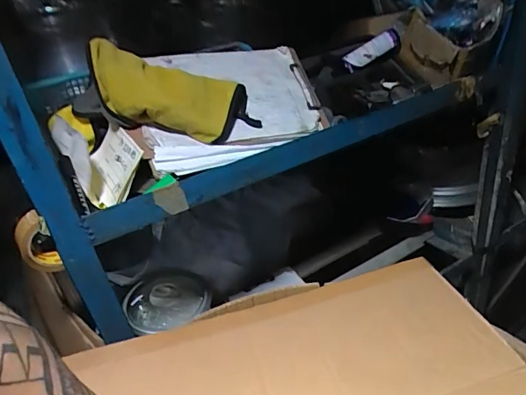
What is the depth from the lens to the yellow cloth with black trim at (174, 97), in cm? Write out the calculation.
Opposite edges: (89, 69), (262, 127)
True span across the line of sight ≈ 30.0 cm
Span in the image = √((262 - 89)² + (127 - 69)²) = 182 px
Focal length ≈ 410 px
Distance from the camera = focal length × true span / span in the image = 410 × 30.0 / 182 = 67.6 cm
